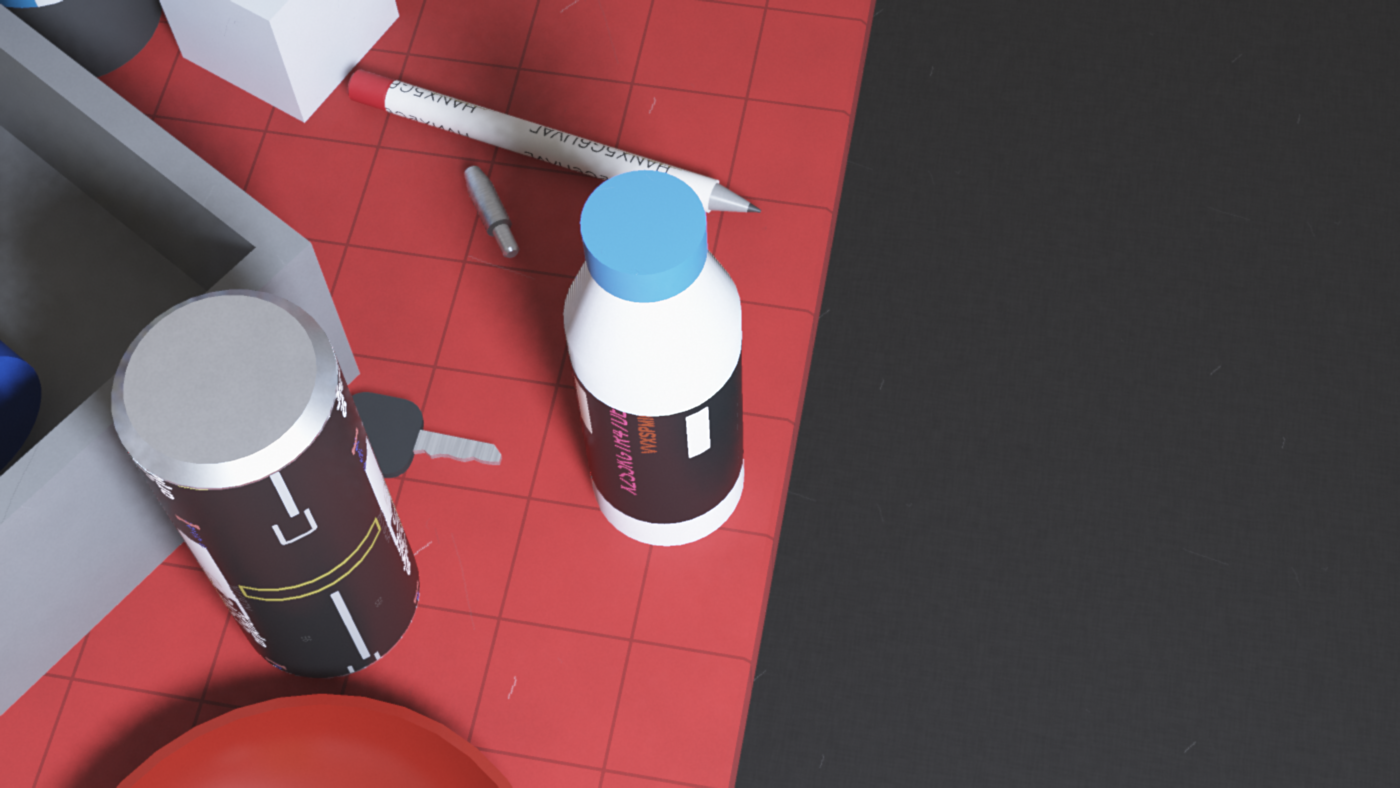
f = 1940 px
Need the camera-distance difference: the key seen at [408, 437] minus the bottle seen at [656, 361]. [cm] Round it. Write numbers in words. Eleven centimetres
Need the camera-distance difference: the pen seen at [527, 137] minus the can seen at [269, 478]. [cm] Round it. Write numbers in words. Nineteen centimetres
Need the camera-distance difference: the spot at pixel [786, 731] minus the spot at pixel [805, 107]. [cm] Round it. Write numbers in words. Fifty-eight centimetres
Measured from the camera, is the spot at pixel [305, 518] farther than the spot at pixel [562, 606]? Nope
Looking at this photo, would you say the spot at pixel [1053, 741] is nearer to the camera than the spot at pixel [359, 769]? Nope
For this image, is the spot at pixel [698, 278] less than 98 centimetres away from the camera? Yep
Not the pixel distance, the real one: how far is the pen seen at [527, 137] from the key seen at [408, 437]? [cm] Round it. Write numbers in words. Eleven centimetres
